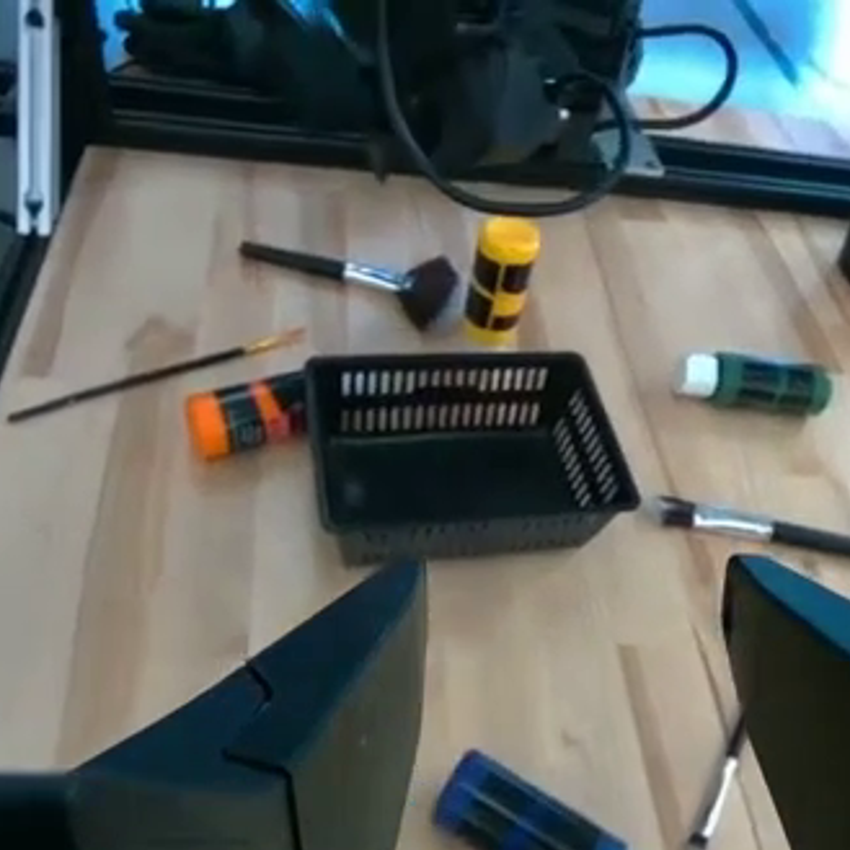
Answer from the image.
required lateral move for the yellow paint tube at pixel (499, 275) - Left
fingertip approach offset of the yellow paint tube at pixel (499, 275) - 38.0 cm
